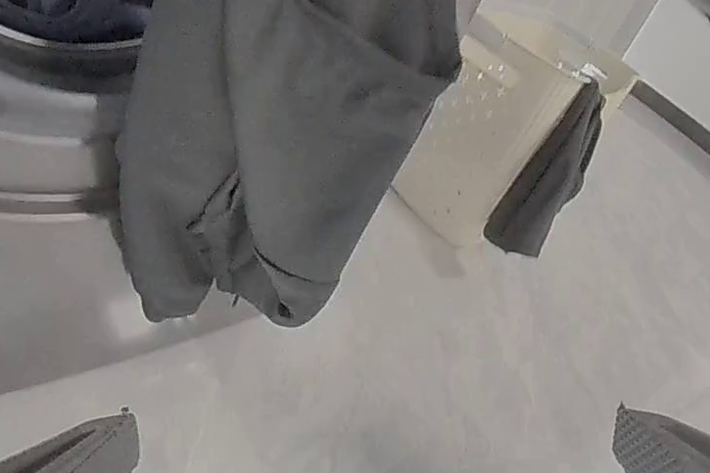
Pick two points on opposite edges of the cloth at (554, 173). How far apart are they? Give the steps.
Actual size ≈ 26.4 cm
Edge pixels: (504, 251), (603, 98)
Apparent size = √((603 - 504)² + (251 - 98)²) = 182 px
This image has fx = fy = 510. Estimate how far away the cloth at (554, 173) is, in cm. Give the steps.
Depth = focal length × actual size / apparent size = 510 × 26.4 / 182 = 74.0 cm
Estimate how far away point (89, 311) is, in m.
0.385
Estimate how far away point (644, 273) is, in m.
1.021
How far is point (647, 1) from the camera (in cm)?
212.8
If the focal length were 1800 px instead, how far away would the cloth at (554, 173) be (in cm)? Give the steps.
Depth = focal length × actual size / apparent size = 1800 × 26.4 / 182 = 261.1 cm
